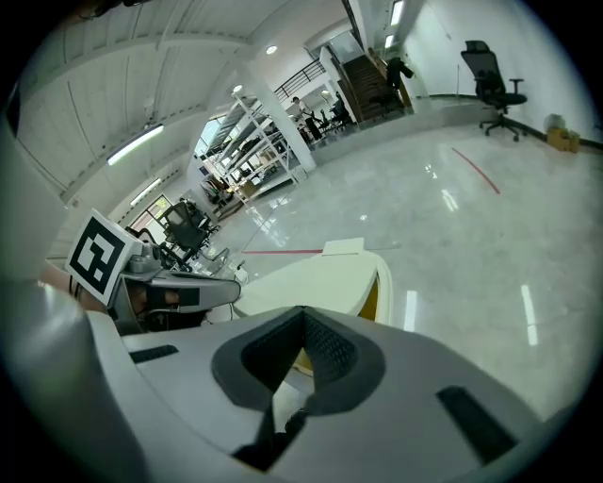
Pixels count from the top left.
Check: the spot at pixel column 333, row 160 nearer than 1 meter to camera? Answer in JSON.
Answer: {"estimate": false}
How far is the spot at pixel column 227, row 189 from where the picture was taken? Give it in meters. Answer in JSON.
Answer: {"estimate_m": 6.20}
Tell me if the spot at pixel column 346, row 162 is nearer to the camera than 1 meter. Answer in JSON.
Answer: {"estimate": false}
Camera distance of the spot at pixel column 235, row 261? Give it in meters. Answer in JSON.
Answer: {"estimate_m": 1.63}
